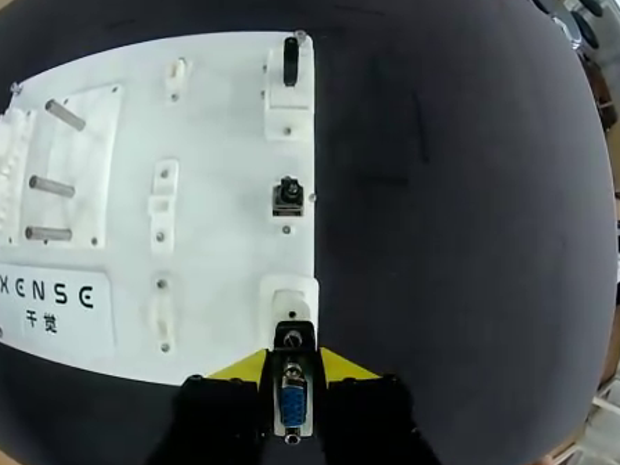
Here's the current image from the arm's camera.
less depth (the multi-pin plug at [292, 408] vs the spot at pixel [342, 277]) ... the multi-pin plug at [292, 408]
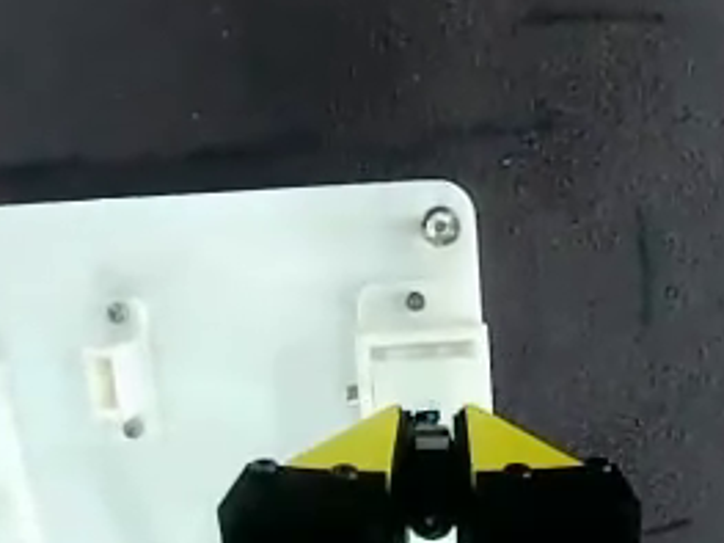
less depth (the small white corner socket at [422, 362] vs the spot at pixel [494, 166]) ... the small white corner socket at [422, 362]
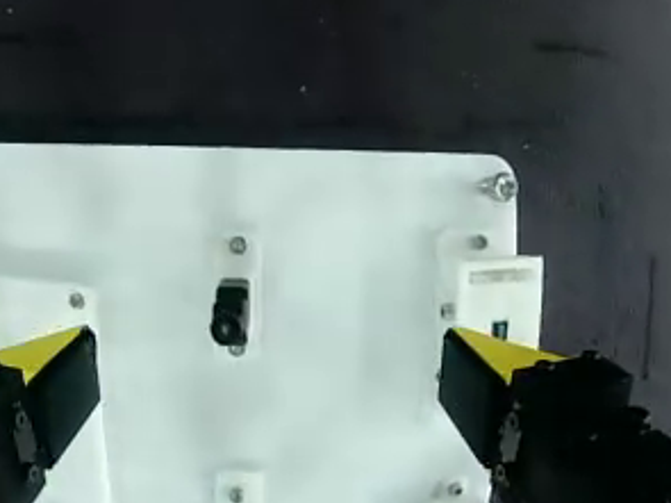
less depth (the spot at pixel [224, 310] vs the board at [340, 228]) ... the spot at pixel [224, 310]
